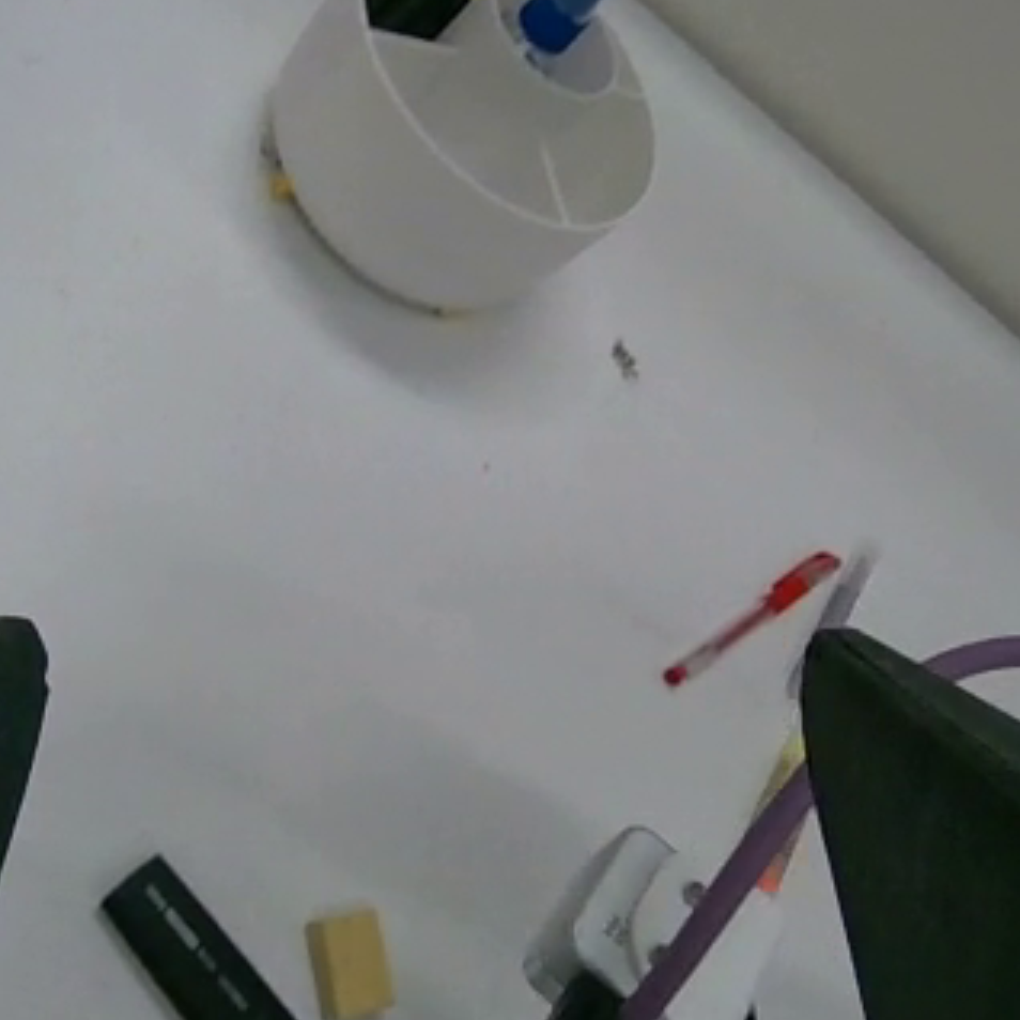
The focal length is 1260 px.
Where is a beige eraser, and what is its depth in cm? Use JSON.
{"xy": [351, 960], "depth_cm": 41.0}
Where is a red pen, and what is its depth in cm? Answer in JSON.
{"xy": [813, 569], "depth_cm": 63.9}
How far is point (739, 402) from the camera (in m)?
0.658
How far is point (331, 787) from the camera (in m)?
0.442
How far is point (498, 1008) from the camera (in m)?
0.448
